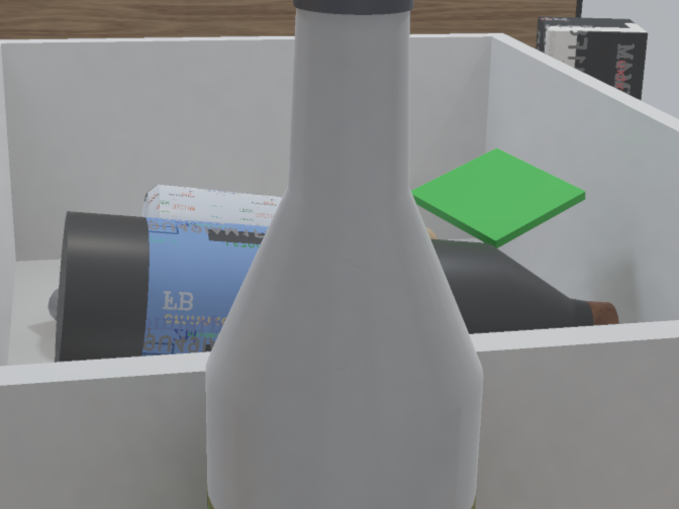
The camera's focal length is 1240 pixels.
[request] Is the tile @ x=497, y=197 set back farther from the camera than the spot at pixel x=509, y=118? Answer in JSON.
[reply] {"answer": false}
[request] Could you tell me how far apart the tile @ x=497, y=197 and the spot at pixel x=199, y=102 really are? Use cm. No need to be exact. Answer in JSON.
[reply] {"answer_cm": 30}
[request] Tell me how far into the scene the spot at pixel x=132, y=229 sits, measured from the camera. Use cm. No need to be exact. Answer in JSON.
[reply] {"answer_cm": 63}
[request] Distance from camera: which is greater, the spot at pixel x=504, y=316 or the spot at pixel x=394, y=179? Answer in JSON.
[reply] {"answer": "spot at pixel x=504, y=316"}
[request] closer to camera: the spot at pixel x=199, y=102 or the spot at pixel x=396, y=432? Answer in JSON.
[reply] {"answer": "spot at pixel x=396, y=432"}
